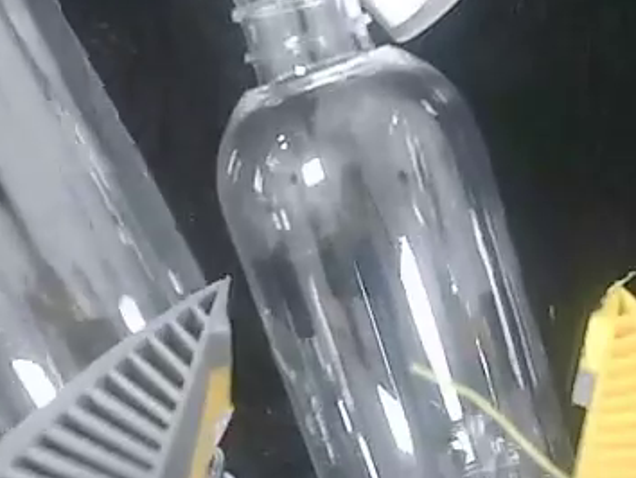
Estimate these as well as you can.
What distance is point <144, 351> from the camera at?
Depth: 4.4 inches.

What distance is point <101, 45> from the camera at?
Depth: 6.1 inches.

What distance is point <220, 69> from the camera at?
Depth: 6.2 inches.

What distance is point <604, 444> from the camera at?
Depth: 3.8 inches.

